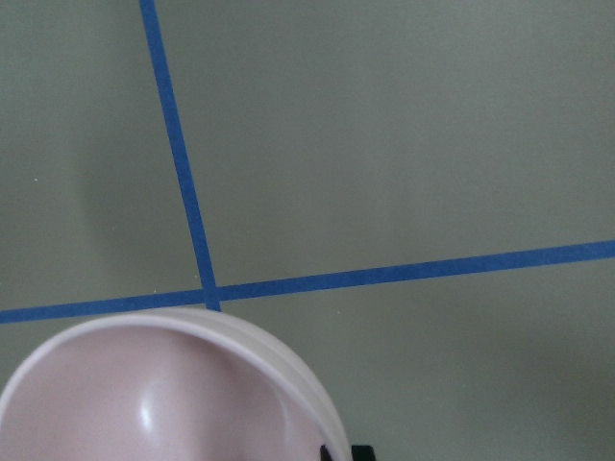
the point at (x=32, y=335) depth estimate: 318 mm
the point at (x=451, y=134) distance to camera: 251 mm
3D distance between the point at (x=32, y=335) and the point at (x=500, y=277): 320 mm
